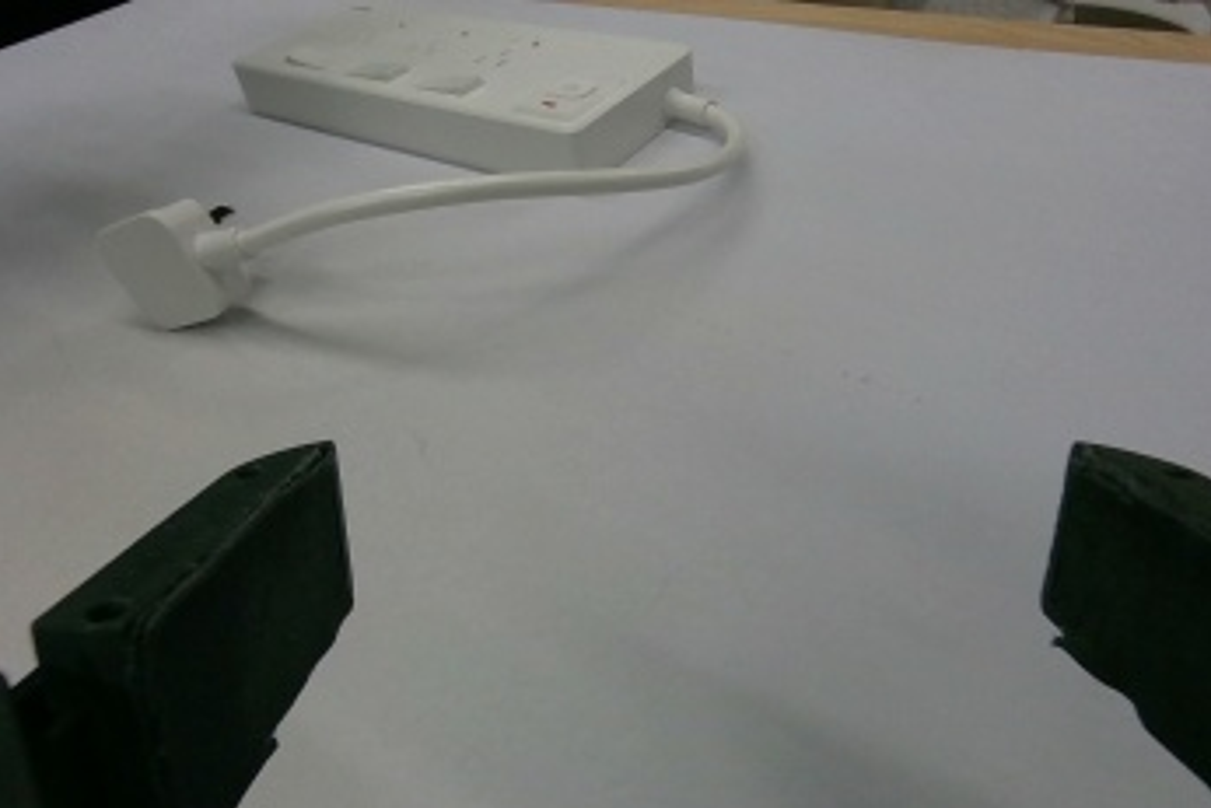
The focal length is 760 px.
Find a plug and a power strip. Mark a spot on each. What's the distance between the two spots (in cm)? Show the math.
Plug: at (169, 253), depth ≈ 23.0 cm
Power strip: at (484, 96), depth ≈ 30.0 cm
Offset in the image plane ≈ 11.4 cm
Depth offset = 30.0 - 23.0 = 7.0 cm
Distance = sqrt(offset in the image plane^2 + depth offset^2) = sqrt(11.4^2 + 7.0^2) = 13.4 cm
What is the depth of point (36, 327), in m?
0.261
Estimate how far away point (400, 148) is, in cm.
32.9
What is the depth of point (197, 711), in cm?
6.3
